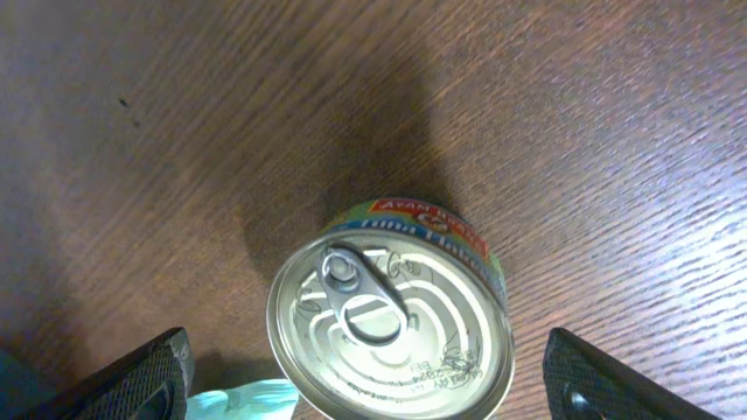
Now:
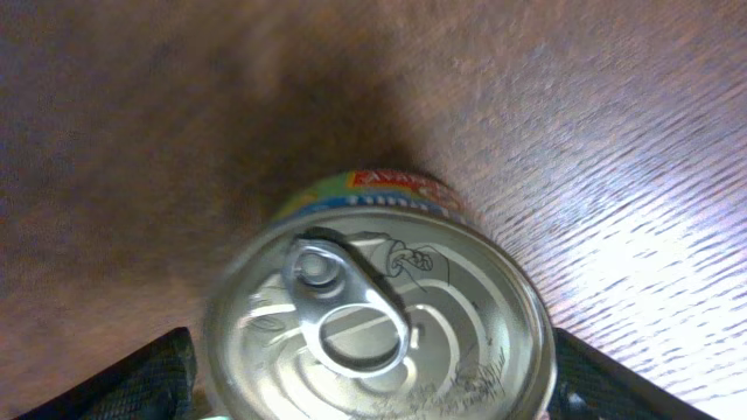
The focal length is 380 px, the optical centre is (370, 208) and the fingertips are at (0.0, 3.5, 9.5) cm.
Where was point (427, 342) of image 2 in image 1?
[421, 328]
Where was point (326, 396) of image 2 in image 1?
[351, 363]
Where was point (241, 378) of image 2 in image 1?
[293, 345]
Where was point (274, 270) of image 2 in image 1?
[314, 268]
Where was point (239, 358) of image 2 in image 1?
[291, 330]
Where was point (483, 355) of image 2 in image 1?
[463, 342]
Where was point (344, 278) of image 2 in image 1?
[359, 276]
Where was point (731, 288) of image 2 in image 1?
[726, 309]
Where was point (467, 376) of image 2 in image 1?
[452, 357]
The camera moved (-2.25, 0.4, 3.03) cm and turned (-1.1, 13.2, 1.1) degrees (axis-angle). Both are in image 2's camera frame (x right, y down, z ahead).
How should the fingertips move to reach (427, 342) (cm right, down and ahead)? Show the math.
In image 1: (421, 328)
Lens distortion: small
Without the rotation = (421, 328) rotated by (1.1, -13.2, -1.1) degrees = (335, 319)
Shift in x = 335 − 427 = -92 px
Pixels from centre = 335 − 370 = -35 px
Depth = (focal length × move right − pixels from centre × move ahead) / shift = (380 × (-2.25) − (-35) × 3.03) / (-92) = (-855 − (-106.05)) / (-92) = -748.95 / (-92) = 8.1 cm
Right of the camera = (x − centre x) × depth / focal length = (427 − 370) × 8.1 / 380 = 1.2 cm
Down from the camera = (y − centre y) × depth / focal length = (342 − 208) × 8.1 / 380 = 2.9 cm
From the fingertips = (right, down, depth) − fingertips = (1.2, 2.9, 8.1) − (0.0, 3.5, 9.5) = (1.2, -0.6, -1.4) cm
Between the fingers? maybe
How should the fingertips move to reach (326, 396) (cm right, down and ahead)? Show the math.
In image 1: (351, 363)
Lens distortion: small
Without the rotation = (351, 363) rotated by (1.1, -13.2, -1.1) degrees = (264, 361)
Shift in x = 264 − 326 = -62 px
Pixels from centre = 264 − 370 = -106 px
Depth = (focal length × move right − pixels from centre × move ahead) / shift = (380 × (-2.25) − (-106) × 3.03) / (-62) = (-855 − (-321.18)) / (-62) = -533.82 / (-62) = 8.6 cm
Right of the camera = (x − centre x) × depth / focal length = (326 − 370) × 8.6 / 380 = -1.0 cm
Down from the camera = (y − centre y) × depth / focal length = (396 − 208) × 8.6 / 380 = 4.3 cm
From the fingertips = (right, down, depth) − fingertips = (-1.0, 4.3, 8.6) − (0.0, 3.5, 9.5) = (-1.0, 0.8, -0.9) cm
Between the fingers? yes
